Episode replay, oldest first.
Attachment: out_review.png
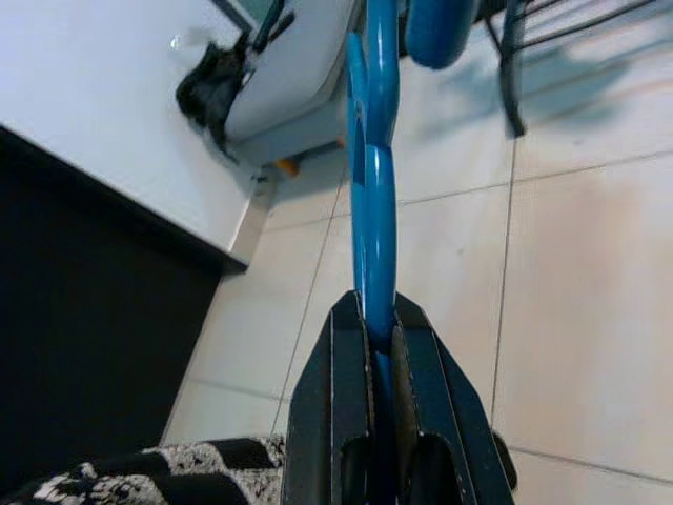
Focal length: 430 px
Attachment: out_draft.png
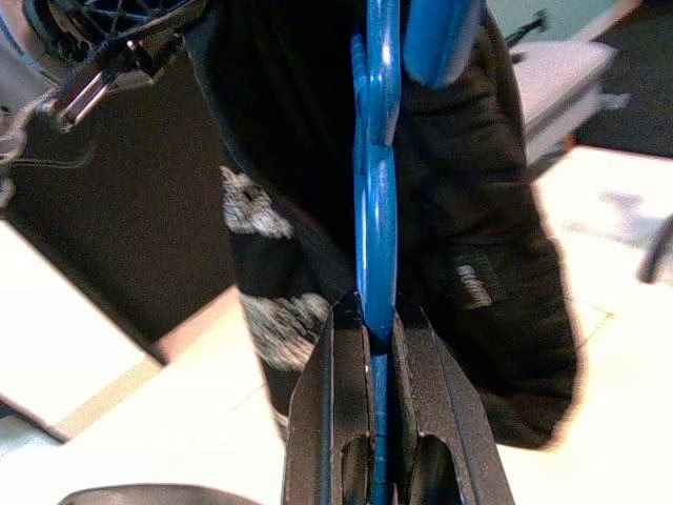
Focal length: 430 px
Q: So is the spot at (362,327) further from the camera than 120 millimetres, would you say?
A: no
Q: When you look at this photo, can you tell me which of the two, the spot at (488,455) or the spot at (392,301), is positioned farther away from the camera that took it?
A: the spot at (392,301)
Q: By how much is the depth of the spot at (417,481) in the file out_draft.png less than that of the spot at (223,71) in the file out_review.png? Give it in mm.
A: 1127 millimetres
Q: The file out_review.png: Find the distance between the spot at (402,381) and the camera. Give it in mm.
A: 73 millimetres
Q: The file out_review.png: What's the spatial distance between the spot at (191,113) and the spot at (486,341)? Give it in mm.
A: 1026 millimetres
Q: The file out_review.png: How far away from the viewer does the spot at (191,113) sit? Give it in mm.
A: 1248 millimetres
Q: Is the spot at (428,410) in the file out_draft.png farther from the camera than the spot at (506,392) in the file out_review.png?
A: no
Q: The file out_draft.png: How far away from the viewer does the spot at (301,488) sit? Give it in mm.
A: 63 millimetres
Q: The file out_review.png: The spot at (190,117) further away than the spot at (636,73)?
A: yes
